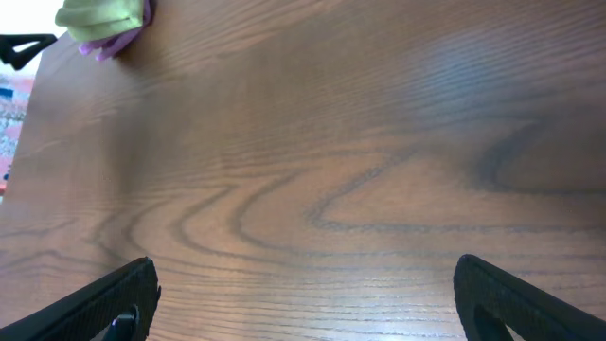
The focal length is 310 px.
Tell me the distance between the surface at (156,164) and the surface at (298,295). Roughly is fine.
Approximately 29 cm.
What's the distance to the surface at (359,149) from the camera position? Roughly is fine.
Roughly 27 cm.
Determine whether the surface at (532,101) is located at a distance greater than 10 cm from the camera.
Yes
